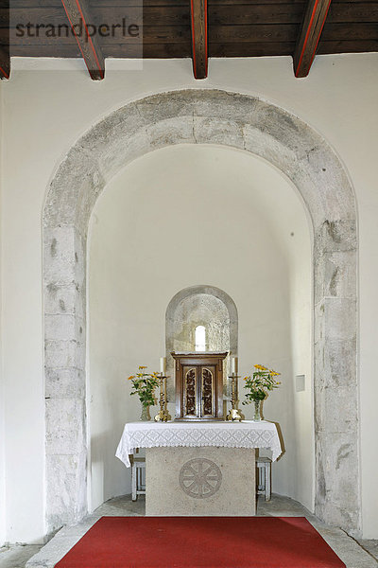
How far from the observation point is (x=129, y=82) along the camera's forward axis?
646 cm

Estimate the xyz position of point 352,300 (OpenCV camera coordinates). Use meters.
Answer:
(1.54, 0.16, 6.13)

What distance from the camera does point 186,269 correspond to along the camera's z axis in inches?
337

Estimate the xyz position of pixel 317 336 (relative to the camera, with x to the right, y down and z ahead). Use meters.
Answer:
(1.28, 0.52, 6.41)

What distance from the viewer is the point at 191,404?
7074mm

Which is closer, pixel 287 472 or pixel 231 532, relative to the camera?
pixel 231 532

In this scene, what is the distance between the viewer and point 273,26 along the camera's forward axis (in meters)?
5.96

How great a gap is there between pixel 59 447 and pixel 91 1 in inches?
158

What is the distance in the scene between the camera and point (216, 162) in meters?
7.91

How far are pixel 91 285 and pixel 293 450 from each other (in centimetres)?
303

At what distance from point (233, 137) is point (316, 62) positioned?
1.14m

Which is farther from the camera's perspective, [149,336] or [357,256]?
[149,336]

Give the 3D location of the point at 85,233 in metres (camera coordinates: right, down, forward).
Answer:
(-1.08, -0.53, 6.77)

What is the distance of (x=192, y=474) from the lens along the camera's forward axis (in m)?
6.40

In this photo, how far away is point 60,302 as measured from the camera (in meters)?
6.19

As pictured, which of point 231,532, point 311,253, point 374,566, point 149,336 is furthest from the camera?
point 149,336

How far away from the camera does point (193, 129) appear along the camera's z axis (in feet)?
22.5

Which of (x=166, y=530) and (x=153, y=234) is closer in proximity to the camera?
(x=166, y=530)

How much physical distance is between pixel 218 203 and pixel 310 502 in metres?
3.85

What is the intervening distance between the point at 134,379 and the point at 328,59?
443 centimetres

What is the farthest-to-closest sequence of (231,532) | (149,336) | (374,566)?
(149,336)
(231,532)
(374,566)

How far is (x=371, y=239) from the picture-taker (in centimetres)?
614

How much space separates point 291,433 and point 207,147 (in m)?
3.52
